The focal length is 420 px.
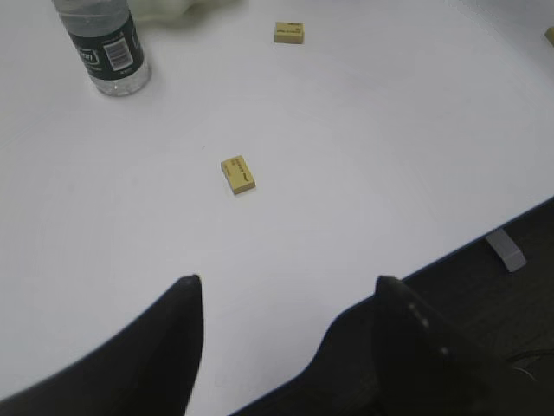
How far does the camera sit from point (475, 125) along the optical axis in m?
0.43

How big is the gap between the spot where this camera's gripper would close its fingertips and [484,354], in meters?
0.05

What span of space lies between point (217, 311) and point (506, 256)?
1.09 metres

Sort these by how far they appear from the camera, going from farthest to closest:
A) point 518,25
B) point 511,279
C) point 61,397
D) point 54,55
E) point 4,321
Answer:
point 511,279
point 518,25
point 54,55
point 4,321
point 61,397

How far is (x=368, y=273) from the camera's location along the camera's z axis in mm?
352

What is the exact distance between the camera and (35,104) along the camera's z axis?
43.5 cm

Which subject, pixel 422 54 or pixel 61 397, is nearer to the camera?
pixel 61 397

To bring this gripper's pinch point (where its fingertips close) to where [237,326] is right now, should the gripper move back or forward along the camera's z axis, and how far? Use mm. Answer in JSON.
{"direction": "forward", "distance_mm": 209}

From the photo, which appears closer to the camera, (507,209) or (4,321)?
(4,321)

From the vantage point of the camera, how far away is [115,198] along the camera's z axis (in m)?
0.38

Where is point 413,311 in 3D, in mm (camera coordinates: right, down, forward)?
(30, 26, 96)

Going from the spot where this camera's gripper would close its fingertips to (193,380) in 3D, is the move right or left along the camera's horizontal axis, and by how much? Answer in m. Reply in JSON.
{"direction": "left", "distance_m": 0.024}

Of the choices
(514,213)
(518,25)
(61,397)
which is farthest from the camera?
(518,25)

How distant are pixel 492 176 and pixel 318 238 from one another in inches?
7.02

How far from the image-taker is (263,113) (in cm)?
43.4

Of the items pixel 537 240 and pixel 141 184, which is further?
pixel 537 240

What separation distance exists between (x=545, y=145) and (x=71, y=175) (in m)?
0.45

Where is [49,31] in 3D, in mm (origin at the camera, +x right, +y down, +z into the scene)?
(-258, -183, 489)

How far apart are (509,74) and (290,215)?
296 millimetres

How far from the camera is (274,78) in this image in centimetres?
45.9

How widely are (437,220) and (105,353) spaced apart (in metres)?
0.34

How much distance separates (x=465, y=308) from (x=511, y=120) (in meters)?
0.85

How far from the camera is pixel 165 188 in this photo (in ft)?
1.27

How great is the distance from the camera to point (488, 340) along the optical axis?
1.10 m

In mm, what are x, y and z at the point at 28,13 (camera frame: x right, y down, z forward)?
(-291, -210, 503)

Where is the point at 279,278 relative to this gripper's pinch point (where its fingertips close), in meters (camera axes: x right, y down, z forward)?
(-0.001, 0.038, 0.228)

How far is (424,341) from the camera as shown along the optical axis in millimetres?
84
